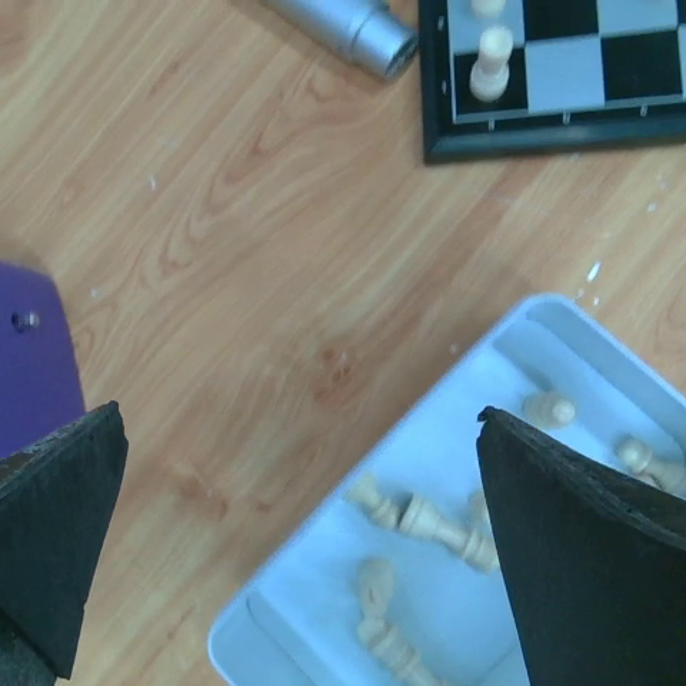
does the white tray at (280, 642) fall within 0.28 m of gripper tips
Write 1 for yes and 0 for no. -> 1
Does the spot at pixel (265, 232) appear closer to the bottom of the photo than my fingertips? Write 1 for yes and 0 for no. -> 0
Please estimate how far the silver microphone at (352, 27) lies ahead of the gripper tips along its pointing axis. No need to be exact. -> Around 0.22 m
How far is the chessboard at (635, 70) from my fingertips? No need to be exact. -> Around 0.23 m
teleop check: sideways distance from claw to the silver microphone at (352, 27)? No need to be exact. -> 0.02 m right
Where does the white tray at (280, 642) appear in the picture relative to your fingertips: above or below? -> Below
